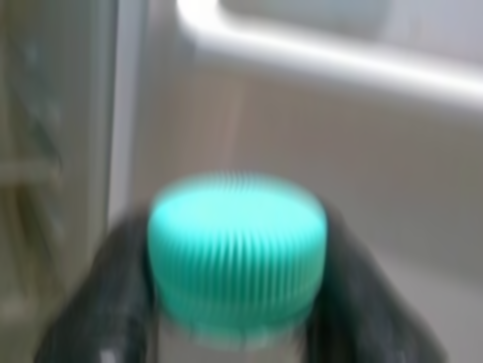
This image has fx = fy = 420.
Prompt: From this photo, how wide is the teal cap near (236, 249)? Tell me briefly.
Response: About 2.8 cm.

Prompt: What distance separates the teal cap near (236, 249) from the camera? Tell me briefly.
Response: Estimated at 6.1 cm.

